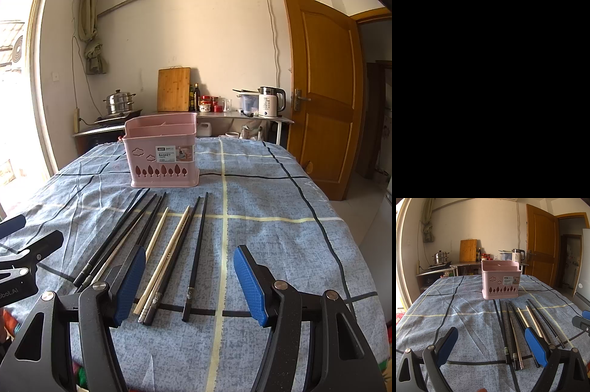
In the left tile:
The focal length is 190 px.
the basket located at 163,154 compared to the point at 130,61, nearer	the basket located at 163,154
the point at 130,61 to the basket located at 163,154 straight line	1.75m
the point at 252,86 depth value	1.45m
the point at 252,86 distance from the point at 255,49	0.39m
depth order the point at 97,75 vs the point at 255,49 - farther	the point at 97,75
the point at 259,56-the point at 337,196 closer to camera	the point at 259,56
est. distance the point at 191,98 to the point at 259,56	0.79m
